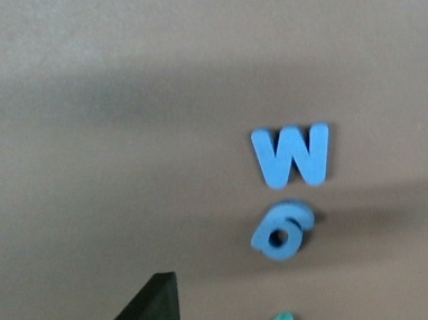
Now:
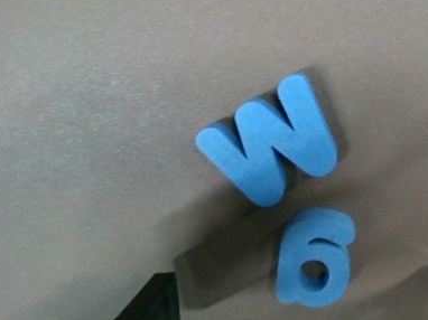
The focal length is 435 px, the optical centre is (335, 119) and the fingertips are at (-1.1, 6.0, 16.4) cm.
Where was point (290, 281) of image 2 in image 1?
[263, 236]
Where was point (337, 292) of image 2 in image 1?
[288, 254]
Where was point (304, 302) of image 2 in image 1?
[265, 252]
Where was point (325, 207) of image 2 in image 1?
[305, 202]
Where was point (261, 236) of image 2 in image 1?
[259, 203]
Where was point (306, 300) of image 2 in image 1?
[267, 251]
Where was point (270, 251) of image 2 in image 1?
[260, 214]
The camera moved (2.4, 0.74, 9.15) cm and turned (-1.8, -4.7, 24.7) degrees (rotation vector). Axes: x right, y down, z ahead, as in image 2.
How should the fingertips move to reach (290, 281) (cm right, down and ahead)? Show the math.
Match in image 1: (263, 236)
Lens distortion: small
With the camera's turn undone = (263, 236) rotated by (1.8, 4.7, -24.7) degrees = (350, 233)
Disparity in x = 350 − 290 = 60 px
Pixels from centre = 350 − 335 = 15 px
Depth = (focal length × move right − pixels from centre × move ahead) / disparity = (435 × 2.4 − 15 × 9.15) / 60 = (1044 − 137.25) / 60 = 906.75 / 60 = 15.1 cm
Right of the camera = (x − centre x) × depth / focal length = (290 − 335) × 15.1 / 435 = -1.6 cm
Down from the camera = (y − centre y) × depth / focal length = (281 − 119) × 15.1 / 435 = 5.6 cm
From the fingertips = (right, down, depth) − fingertips = (-1.6, 5.6, 15.1) − (-1.1, 6.0, 16.4) = (-0.5, -0.4, -1.3) cm
Would closing now pinch that exact spot? yes
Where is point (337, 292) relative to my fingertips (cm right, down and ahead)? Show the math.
Match in image 1: (288, 254)
Lens distortion: small
With the camera's turn undone = (288, 254) rotated by (1.8, 4.7, -24.7) degrees = (380, 239)
Disparity in y = 239 − 292 = -53 px
Pixels from centre = 239 − 119 = 120 px
Depth = (focal length × move down − pixels from centre × move ahead) / disparity = (435 × 0.74 − 120 × 9.15) / (-53) = (321.9 − 1098) / (-53) = -776.1 / (-53) = 14.6 cm
Right of the camera = (x − centre x) × depth / focal length = (337 − 335) × 14.6 / 435 = 0.1 cm
Down from the camera = (y − centre y) × depth / focal length = (292 − 119) × 14.6 / 435 = 5.8 cm
From the fingertips = (right, down, depth) − fingertips = (0.1, 5.8, 14.6) − (-1.1, 6.0, 16.4) = (1.2, -0.2, -1.8) cm
Would closing now pinch that exact spot? yes
